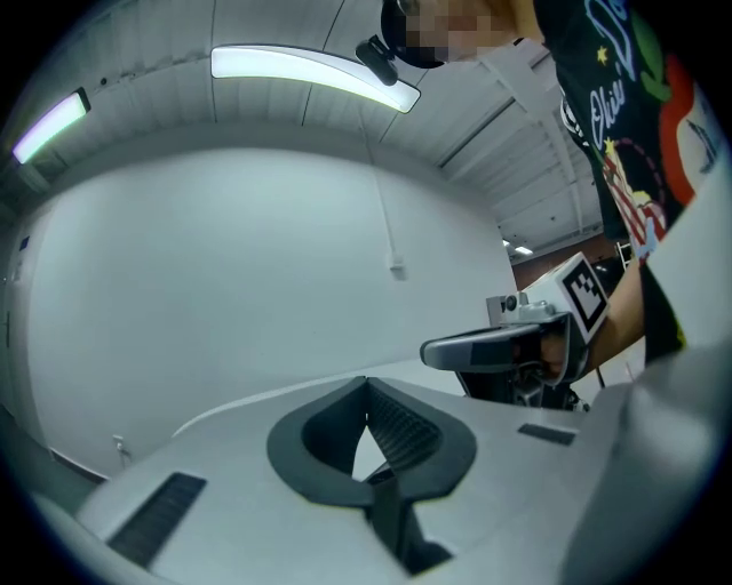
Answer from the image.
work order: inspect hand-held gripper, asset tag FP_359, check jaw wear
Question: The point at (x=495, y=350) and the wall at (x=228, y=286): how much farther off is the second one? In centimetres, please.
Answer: It's 56.1 cm deeper.

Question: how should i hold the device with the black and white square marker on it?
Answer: by its handle, keeping the marker uncovered

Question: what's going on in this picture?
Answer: a fisheye view shows a person in a colorful printed shirt holding a gripper-like device beside a pale table, with a plain wall and lights overhead.

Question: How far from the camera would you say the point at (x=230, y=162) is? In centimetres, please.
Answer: Estimated at 77.3 cm.

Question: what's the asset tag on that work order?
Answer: the asset tag is FP_359.

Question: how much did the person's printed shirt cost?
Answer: there's no way to tell the shirt's price from the photo.

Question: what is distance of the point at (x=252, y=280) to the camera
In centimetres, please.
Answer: About 73.2 cm.

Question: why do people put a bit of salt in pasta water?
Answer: it seasons the pasta as it cooks so it doesn't taste bland.

